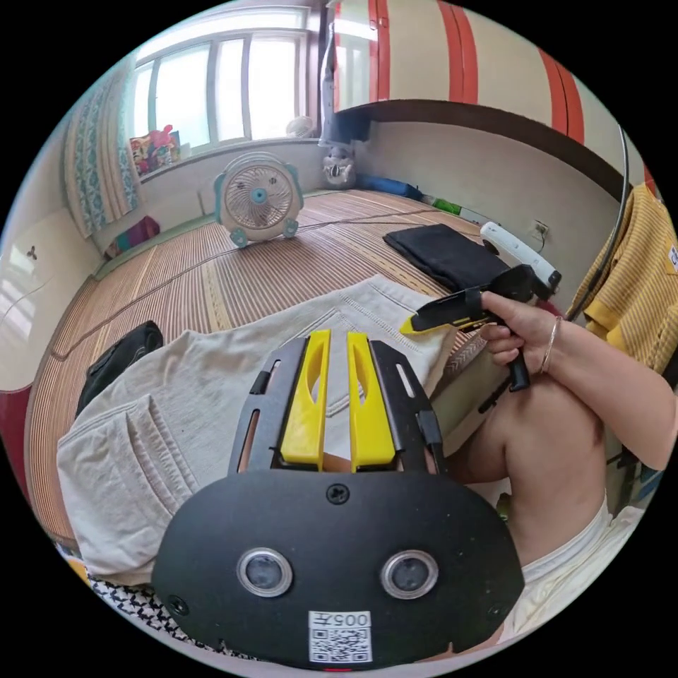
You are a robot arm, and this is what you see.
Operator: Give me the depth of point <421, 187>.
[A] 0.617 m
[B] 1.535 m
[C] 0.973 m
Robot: [B]
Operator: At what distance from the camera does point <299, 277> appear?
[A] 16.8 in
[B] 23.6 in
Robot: [B]
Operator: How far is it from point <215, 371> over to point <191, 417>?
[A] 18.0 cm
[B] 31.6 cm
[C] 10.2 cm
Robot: [C]
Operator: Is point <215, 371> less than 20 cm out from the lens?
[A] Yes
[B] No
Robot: [B]
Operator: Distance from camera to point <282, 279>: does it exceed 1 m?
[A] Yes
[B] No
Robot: [B]
